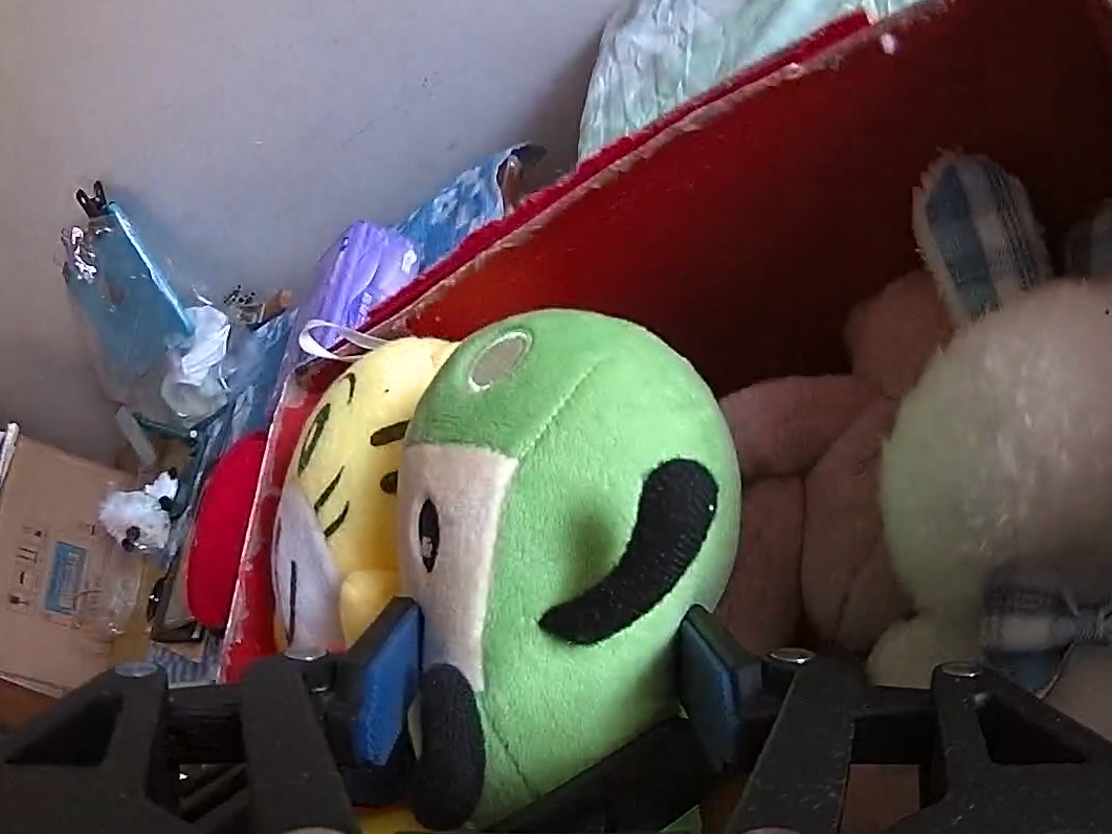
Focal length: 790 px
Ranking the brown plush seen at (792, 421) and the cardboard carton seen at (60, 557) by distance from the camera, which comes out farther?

cardboard carton

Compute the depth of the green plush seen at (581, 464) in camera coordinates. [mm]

123

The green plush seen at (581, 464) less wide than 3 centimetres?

nope

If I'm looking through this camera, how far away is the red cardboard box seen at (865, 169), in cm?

17.0

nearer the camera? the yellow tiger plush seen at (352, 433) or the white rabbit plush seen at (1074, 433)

white rabbit plush

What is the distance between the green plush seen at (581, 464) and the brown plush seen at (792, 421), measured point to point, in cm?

7.8

